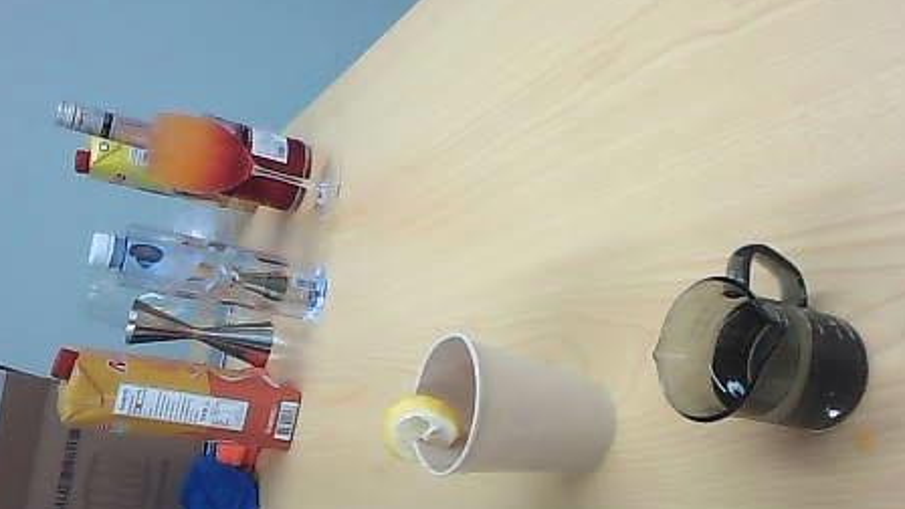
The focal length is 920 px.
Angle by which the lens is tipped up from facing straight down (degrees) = 63
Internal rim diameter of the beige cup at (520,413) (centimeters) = 6.6
